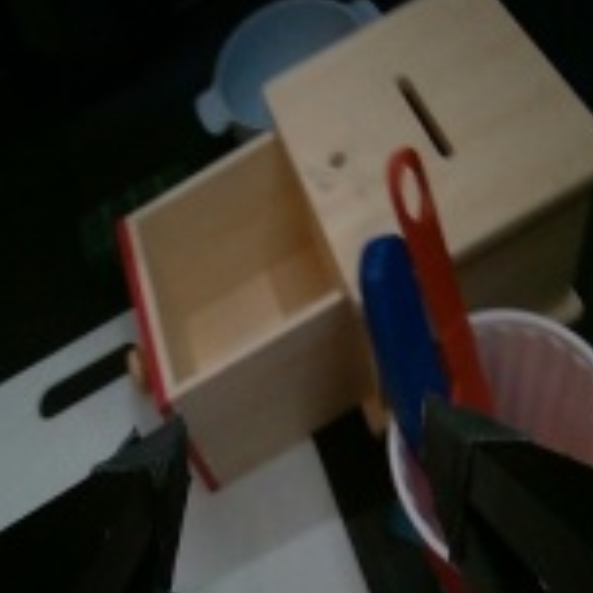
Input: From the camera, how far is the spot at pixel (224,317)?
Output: About 460 millimetres
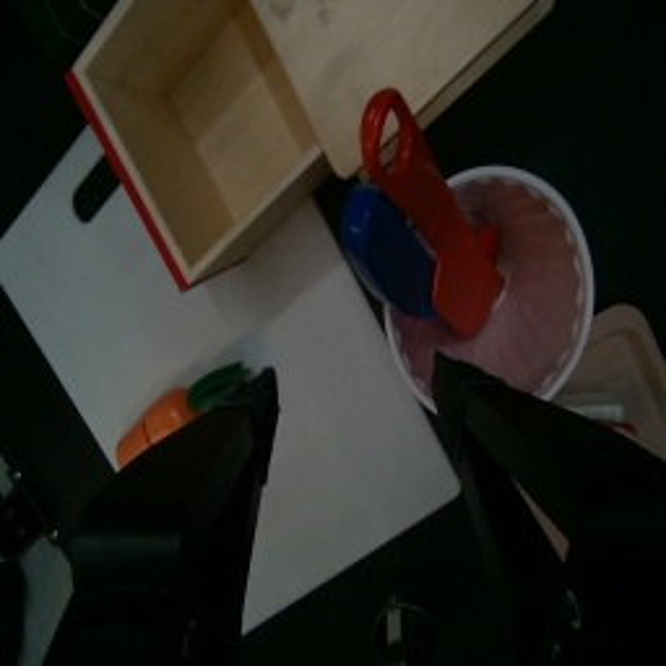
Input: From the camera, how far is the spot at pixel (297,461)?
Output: About 363 millimetres
